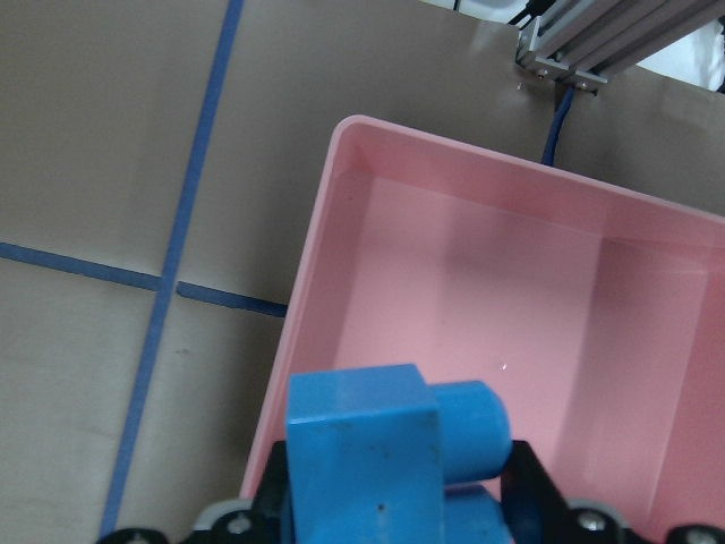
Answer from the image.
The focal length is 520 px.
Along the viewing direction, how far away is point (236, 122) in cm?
35.6
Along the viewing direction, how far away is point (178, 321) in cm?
35.7
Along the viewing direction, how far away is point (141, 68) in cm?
34.7
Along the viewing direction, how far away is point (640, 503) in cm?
40.5
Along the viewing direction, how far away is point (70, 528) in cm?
35.4
